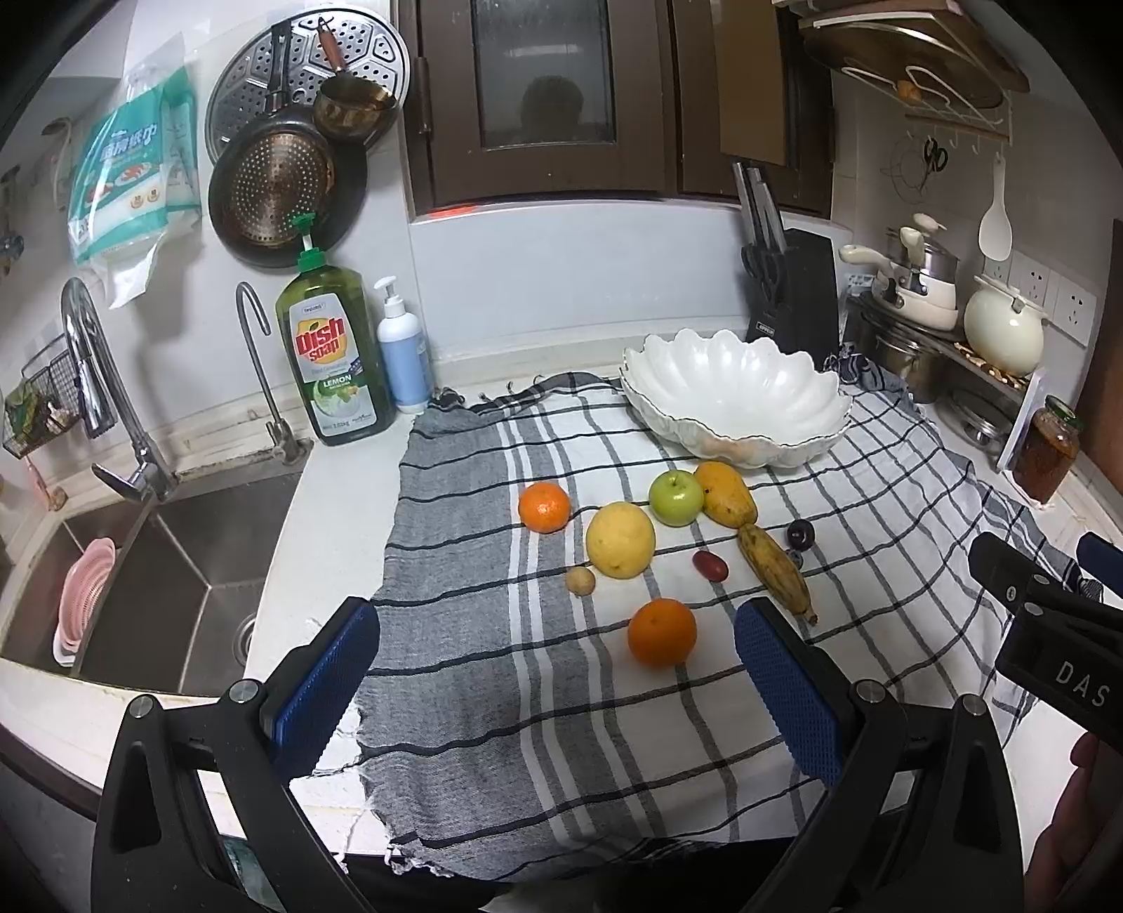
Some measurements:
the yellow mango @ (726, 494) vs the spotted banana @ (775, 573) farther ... yellow mango
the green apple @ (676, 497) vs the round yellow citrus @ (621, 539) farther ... green apple
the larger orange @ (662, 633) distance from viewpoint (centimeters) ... 26
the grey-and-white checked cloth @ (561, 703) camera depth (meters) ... 0.26
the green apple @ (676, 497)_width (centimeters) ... 5
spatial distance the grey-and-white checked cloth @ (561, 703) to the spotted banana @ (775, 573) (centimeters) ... 19
